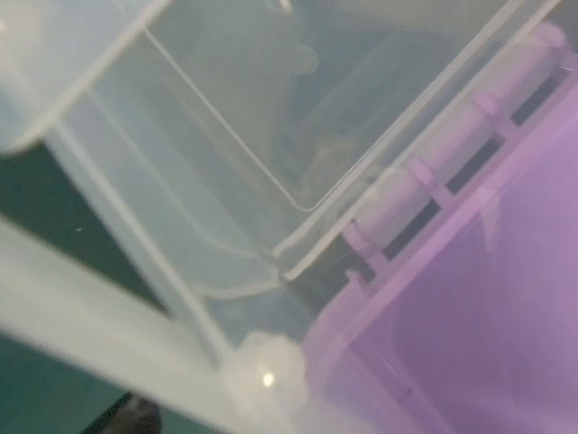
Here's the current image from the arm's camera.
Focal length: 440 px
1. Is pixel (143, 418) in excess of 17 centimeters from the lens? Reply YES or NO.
NO
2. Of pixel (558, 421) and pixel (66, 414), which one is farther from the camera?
pixel (66, 414)
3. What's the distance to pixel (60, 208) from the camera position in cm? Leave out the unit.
17.6
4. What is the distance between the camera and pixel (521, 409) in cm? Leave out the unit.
12.1
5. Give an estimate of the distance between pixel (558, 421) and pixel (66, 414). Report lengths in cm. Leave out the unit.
15.9
